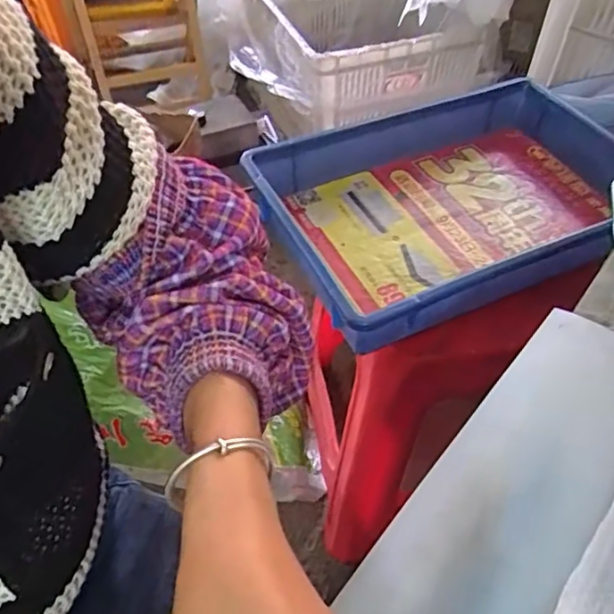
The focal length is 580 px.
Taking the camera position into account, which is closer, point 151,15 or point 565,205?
point 565,205

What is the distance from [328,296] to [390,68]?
0.948m

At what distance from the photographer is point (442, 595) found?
0.288 m

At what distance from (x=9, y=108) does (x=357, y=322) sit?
359 mm

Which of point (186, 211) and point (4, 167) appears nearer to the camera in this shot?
point (4, 167)

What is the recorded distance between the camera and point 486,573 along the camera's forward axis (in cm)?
29.3

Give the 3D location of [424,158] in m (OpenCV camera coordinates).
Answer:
(0.162, -0.204, 0.796)

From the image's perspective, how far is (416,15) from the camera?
58.55 inches

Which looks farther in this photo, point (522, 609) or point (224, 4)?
point (224, 4)

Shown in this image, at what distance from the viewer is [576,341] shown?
38.9cm

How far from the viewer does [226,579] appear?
0.210 metres

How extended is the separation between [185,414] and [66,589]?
0.138 meters

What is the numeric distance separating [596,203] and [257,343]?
0.605m

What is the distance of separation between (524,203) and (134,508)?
1.905ft

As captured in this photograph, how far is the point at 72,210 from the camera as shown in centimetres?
25.4

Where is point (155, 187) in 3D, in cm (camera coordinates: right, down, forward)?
(-7.7, -6.1, 30.1)

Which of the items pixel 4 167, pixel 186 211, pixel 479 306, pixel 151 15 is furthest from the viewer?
pixel 151 15

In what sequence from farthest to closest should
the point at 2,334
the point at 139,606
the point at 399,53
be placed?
the point at 399,53 → the point at 139,606 → the point at 2,334

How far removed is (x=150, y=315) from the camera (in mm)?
298

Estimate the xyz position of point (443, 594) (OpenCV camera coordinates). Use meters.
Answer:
(0.069, 0.145, 0.288)

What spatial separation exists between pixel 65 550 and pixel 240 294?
17.2cm

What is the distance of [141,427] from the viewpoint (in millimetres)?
834

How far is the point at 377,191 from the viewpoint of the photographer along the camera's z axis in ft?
2.447
